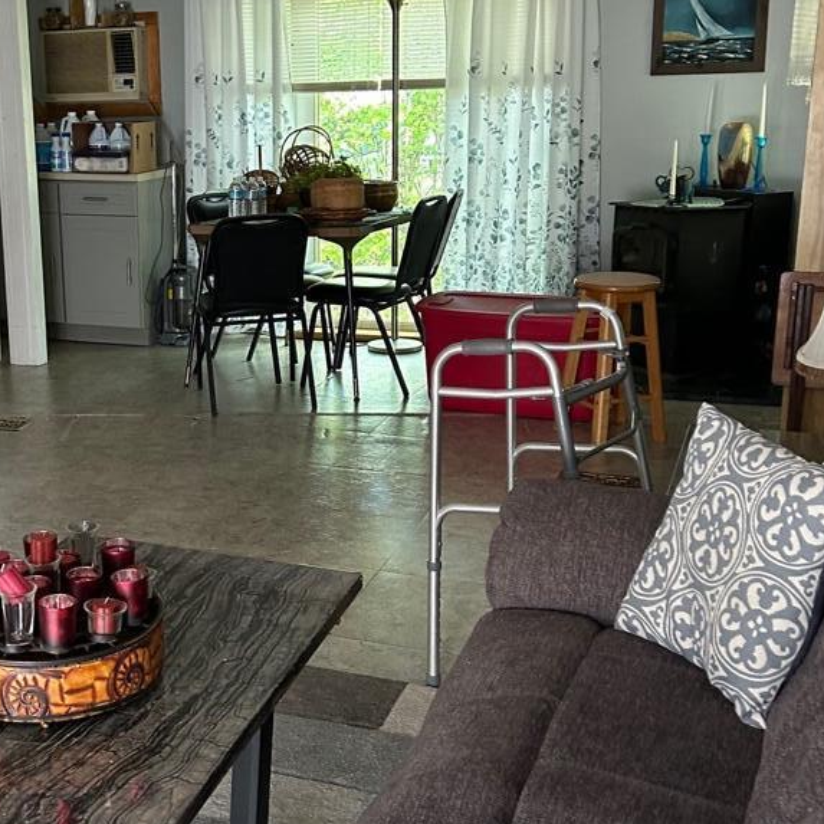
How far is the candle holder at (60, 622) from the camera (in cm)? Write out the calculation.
Edges: (57, 591), (57, 653)
True size ≈ 9.5 cm
Size in pixels = 653 - 591 = 62 px
Focal length ≈ 1380 px
Distance = focal length · true size / size in pixels = 1380 · 9.5 / 62 = 211.5 cm
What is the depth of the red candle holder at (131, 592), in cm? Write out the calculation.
Edges: (122, 568), (144, 621)
True size ≈ 10.1 cm
Size in pixels = √((144 - 122)² + (621 - 568)²) = 57 px
Distance = focal length · true size / size in pixels = 1380 · 10.1 / 57 = 244.5 cm
